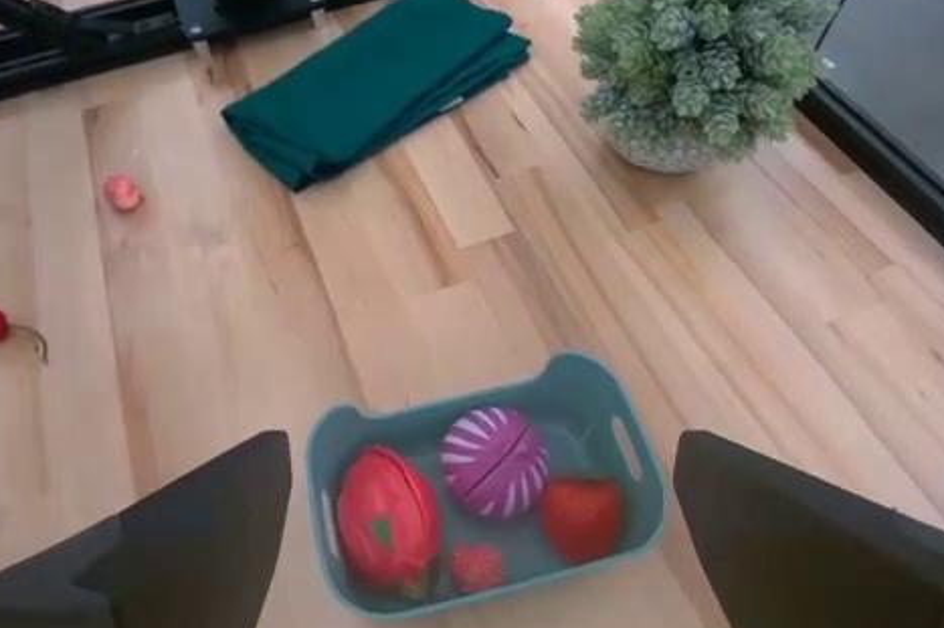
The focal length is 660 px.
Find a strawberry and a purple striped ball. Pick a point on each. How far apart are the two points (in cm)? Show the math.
Strawberry: pixel (585, 515), depth: about 30.9 cm
Purple striped ball: pixel (494, 459), depth: about 31.6 cm
Gap across the image: about 5.0 cm
Depth gap = 31.6 - 30.9 = 0.7 cm
Total distance = sqrt(gap across the image^2 + depth gap^2) = sqrt(5.0^2 + 0.7^2) = 5.0 cm
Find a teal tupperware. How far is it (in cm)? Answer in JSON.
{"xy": [623, 453], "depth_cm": 31.9}
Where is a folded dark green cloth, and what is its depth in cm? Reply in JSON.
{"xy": [376, 73], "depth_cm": 52.0}
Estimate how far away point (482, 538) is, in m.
0.330
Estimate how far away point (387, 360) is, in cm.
39.7
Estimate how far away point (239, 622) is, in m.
0.084
